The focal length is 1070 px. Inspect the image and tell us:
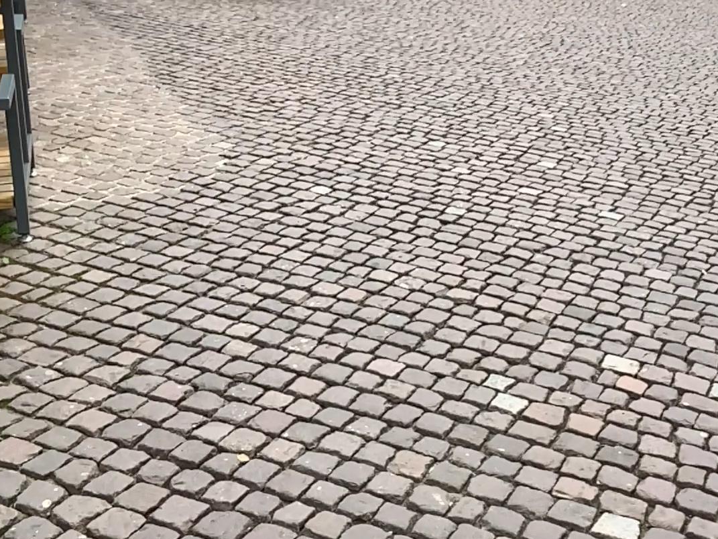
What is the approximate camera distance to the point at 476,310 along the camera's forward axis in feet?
12.3

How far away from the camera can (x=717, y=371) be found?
3442 millimetres

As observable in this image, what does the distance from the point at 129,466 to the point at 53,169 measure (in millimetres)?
2699

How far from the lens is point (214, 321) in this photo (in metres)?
3.60

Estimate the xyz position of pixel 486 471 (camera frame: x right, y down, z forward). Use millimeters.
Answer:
(331, 526, 2783)

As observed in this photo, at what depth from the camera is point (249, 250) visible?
167 inches

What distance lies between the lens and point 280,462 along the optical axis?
278 centimetres

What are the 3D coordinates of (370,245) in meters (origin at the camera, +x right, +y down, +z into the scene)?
(0.05, -0.09, 4.29)

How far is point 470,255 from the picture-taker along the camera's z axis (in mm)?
4228

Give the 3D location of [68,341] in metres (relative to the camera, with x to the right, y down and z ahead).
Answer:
(-0.89, 0.22, 3.40)

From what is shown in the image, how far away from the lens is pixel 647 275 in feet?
13.7

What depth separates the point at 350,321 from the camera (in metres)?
3.65

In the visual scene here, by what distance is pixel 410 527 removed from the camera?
2.53 meters
